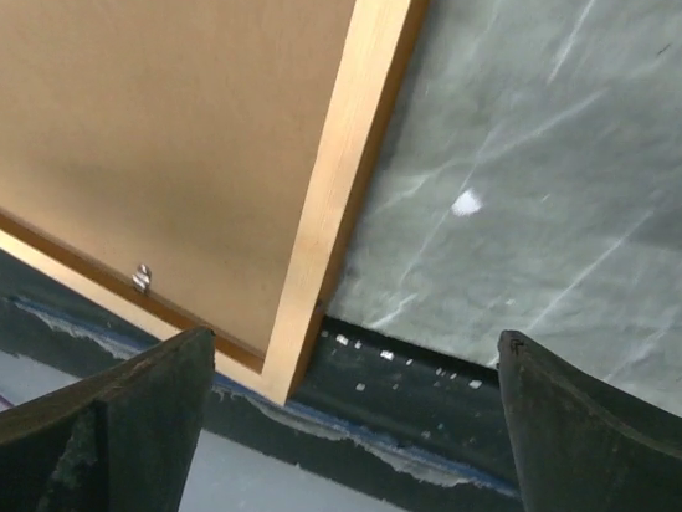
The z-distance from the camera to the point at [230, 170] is 214 millimetres.
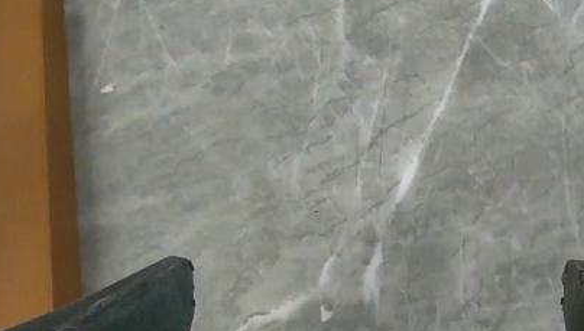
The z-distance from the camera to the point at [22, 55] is 266 millimetres.
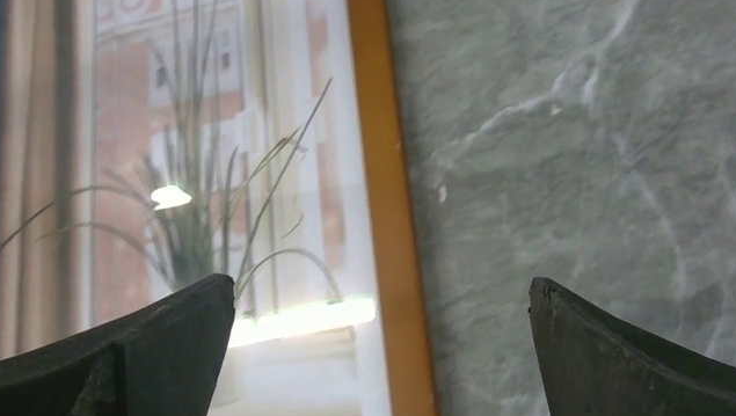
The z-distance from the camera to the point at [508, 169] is 254 millimetres.
